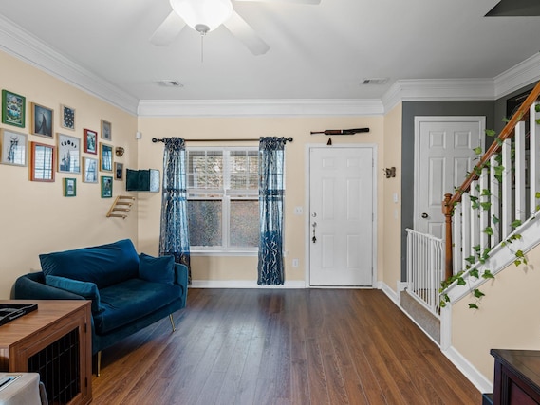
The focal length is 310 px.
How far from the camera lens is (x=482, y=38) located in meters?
2.56

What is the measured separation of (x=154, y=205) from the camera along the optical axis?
4.42m

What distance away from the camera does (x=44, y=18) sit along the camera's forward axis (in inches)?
93.7

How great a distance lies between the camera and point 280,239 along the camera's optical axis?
423 centimetres

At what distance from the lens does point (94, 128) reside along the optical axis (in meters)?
3.53

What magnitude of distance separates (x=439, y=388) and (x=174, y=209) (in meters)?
3.46

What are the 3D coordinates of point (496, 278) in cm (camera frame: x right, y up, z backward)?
(149, -50, -199)

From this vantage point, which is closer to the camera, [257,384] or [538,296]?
[538,296]

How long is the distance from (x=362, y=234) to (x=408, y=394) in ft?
7.83

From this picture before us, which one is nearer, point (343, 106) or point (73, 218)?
point (73, 218)

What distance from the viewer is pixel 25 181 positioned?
2.64 m

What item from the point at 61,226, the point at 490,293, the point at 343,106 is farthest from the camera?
the point at 343,106

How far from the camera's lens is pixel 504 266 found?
1.92m

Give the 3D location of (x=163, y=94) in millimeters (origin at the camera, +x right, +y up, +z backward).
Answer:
(-1363, 1395, -4068)

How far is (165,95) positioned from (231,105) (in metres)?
0.85

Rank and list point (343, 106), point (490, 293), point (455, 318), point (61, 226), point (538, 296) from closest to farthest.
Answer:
point (538, 296) → point (490, 293) → point (455, 318) → point (61, 226) → point (343, 106)

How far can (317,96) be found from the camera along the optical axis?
4.04 metres

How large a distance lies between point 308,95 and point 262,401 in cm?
339

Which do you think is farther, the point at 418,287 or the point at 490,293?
the point at 418,287

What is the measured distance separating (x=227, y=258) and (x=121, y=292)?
5.76 ft

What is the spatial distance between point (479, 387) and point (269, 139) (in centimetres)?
334

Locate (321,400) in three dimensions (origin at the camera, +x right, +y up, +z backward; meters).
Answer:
(0.33, -1.28, -2.00)

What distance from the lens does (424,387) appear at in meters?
2.12
